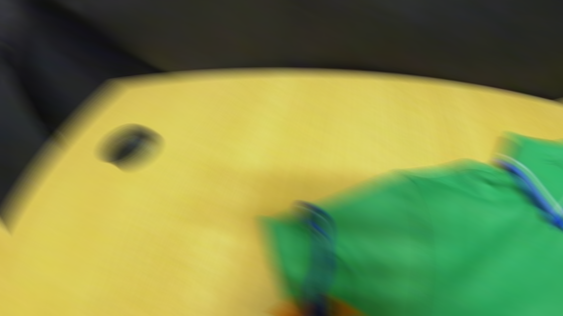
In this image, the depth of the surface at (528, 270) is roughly 0.116 m.
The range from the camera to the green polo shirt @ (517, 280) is 0.114 m.
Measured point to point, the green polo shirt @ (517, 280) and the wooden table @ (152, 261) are 0.230 m apart.
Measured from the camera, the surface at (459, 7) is 0.207 m away.
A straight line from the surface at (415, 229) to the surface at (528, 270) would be 0.083 m long.
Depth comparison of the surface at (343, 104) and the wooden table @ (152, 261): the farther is the surface at (343, 104).
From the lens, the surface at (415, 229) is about 0.153 m away.
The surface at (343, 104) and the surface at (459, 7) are 0.164 m apart.
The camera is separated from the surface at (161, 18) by 0.290 m.
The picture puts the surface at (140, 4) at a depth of 0.273 m.
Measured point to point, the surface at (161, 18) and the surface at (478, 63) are 0.359 m apart.
